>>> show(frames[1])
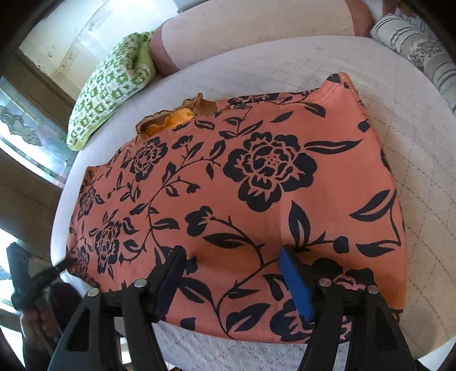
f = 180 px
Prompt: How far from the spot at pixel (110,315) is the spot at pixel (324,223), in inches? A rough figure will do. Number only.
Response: 5

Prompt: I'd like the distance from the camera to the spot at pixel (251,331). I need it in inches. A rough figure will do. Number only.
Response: 4

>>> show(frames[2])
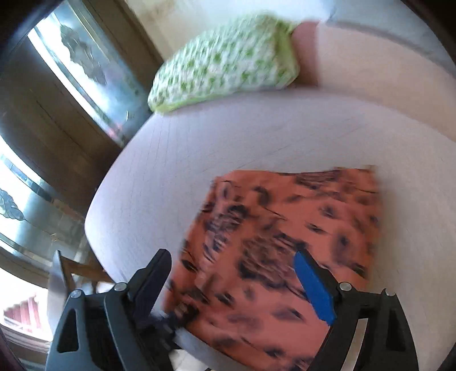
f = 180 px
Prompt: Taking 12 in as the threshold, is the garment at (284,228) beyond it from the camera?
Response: nope

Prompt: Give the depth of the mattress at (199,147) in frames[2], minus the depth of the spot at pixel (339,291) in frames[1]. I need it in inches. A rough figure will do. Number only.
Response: 13

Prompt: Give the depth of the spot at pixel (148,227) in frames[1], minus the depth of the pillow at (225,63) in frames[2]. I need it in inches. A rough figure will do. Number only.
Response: -7

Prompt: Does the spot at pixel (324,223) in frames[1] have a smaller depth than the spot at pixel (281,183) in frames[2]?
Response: yep

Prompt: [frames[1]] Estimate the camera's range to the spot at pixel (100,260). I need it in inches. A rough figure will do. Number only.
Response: 7

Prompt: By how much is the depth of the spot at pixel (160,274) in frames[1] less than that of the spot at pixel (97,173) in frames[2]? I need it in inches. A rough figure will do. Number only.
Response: 29

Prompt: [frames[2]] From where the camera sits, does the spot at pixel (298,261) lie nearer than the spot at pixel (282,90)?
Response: yep

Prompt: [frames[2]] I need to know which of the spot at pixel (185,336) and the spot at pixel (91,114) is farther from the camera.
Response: spot at pixel (91,114)

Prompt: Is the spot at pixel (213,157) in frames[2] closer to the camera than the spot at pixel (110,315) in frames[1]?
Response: nope

